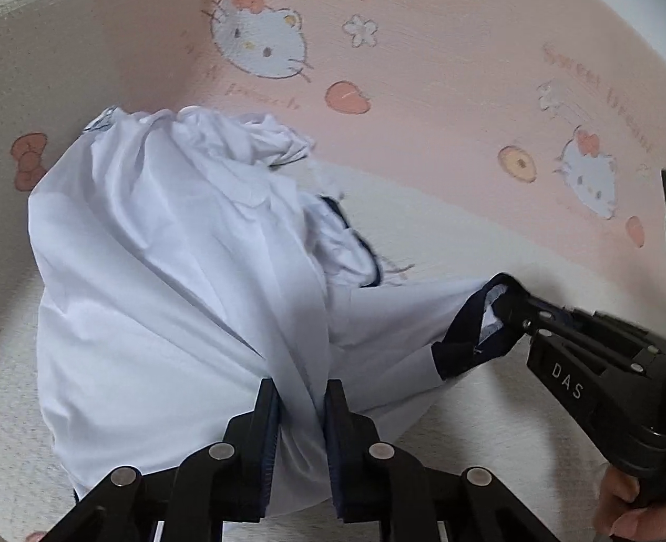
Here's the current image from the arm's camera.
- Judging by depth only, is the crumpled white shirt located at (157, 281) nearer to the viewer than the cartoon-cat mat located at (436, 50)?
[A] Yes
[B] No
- [A]
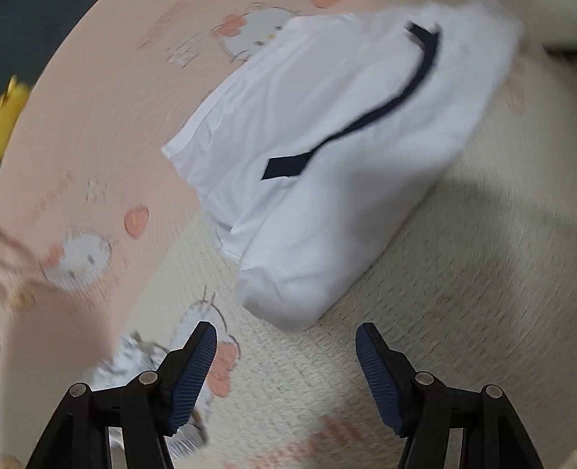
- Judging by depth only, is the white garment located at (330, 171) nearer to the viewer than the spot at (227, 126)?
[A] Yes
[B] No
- [A]
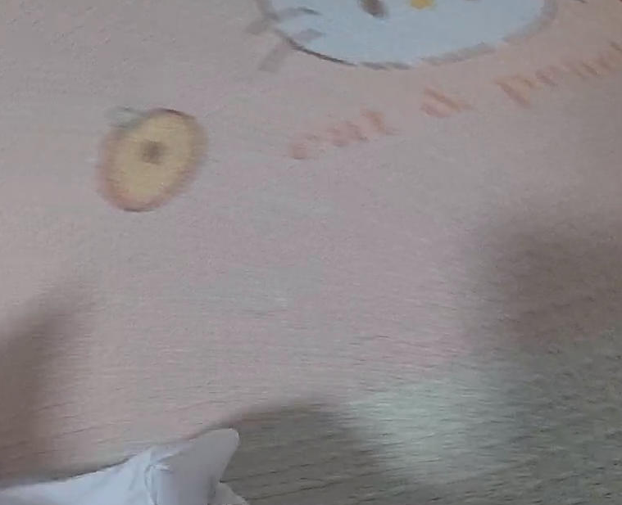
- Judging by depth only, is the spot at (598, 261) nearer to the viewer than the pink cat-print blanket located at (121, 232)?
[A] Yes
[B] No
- [A]
